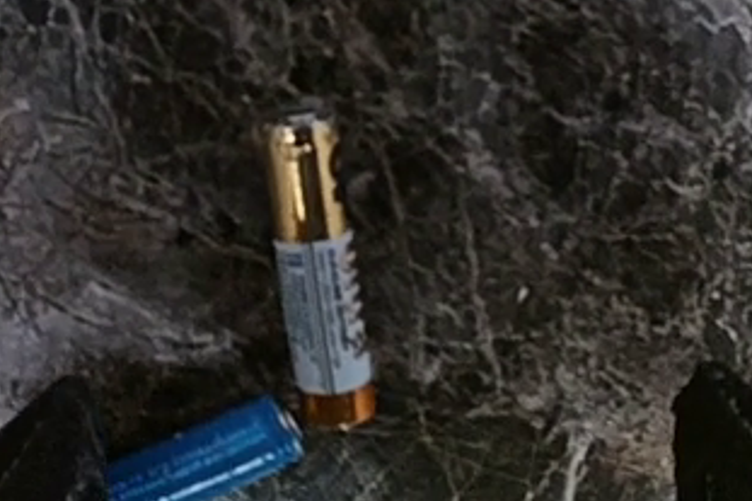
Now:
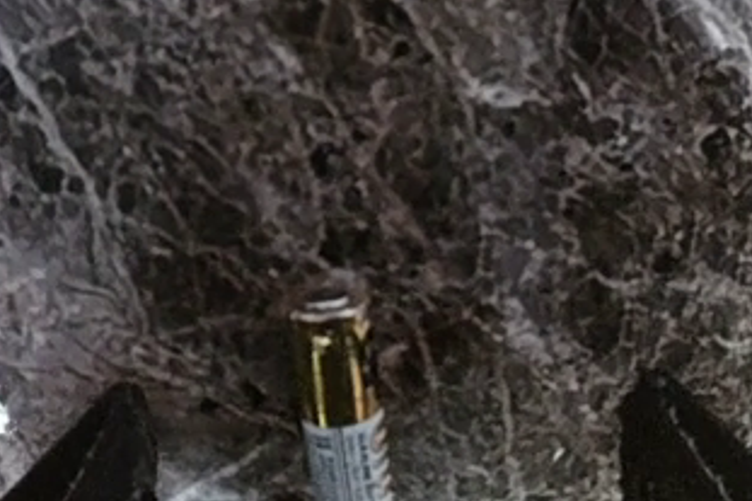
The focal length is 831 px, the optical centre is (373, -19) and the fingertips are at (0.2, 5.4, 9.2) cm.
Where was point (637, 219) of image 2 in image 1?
[585, 57]
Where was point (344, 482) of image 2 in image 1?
[315, 304]
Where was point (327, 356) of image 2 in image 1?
[299, 166]
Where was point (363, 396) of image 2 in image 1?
[333, 210]
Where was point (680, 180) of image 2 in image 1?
[624, 22]
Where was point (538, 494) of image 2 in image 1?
[504, 338]
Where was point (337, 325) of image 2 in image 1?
[307, 131]
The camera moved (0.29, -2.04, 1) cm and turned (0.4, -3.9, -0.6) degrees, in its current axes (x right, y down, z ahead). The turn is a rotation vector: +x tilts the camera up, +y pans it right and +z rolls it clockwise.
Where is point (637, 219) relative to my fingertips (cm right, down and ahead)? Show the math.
Match in image 1: (585, 57)
Lens distortion: too large to triangulate
Depth by eye: about 10.7 cm
Right of the camera: about 3.6 cm
Down from the camera: about 3.3 cm
From the fingertips = (right, down, depth) - fingertips = (3.6, 3.3, 10.7) - (0.2, 5.4, 9.2) = (3.4, -2.1, 1.5) cm
Is that point where the fingertips would close? no
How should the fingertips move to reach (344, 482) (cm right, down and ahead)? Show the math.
Match in image 1: (315, 304)
Lens distortion: too large to triangulate
Depth by eye: about 9.1 cm
Right of the camera: about -0.4 cm
Down from the camera: about 6.3 cm
From the fingertips = (right, down, depth) - fingertips = (-0.4, 6.3, 9.1) - (0.2, 5.4, 9.2) = (-0.6, 0.9, -0.1) cm
Is that point where the fingertips would close? yes
